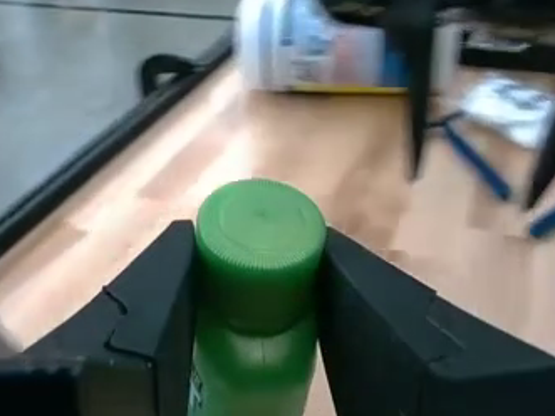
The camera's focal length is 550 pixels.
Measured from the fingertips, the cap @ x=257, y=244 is 0.02 metres away.
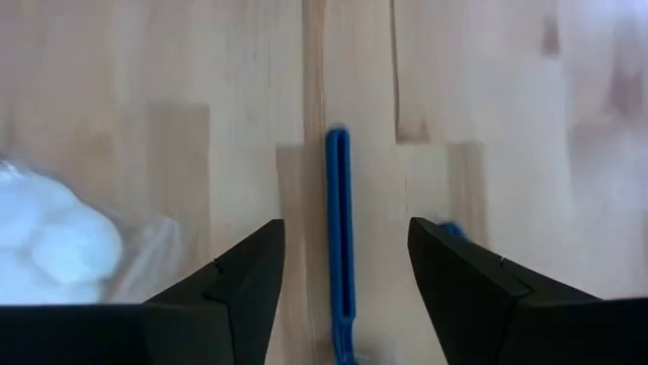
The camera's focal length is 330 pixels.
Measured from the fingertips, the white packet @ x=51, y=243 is 0.11 metres away.
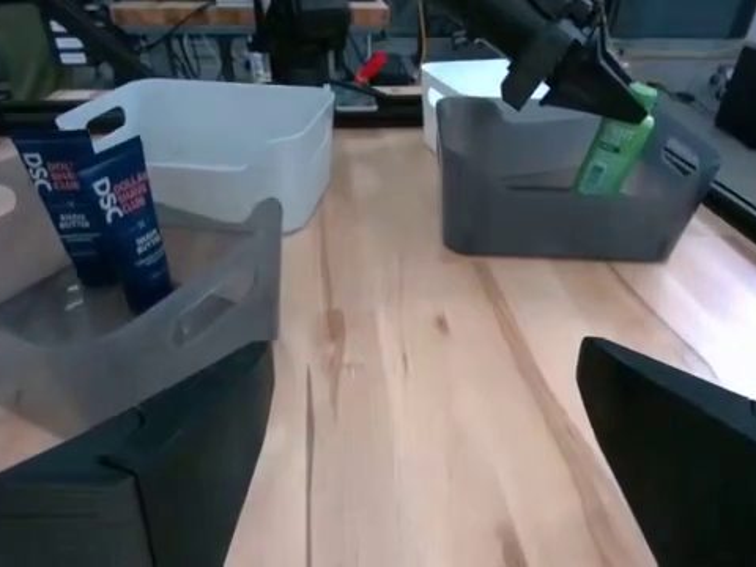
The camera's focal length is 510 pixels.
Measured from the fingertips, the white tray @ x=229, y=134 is 0.45 metres away.
